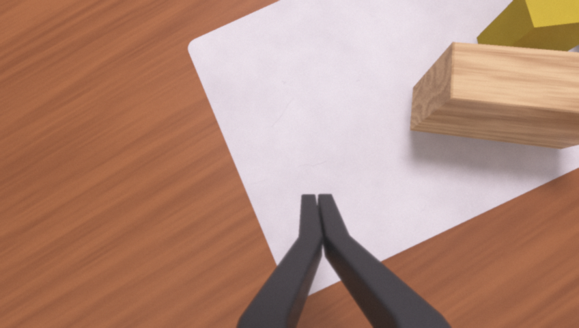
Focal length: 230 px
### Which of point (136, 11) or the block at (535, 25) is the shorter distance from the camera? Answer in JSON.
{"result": "block at (535, 25)"}

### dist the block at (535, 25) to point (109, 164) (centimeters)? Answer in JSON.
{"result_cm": 29.1}

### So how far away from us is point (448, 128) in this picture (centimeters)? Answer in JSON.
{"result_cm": 15.0}

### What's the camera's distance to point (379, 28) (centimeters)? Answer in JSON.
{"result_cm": 18.0}

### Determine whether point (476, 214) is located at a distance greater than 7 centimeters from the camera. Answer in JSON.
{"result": true}

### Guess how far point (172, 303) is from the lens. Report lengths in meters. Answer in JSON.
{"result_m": 0.153}

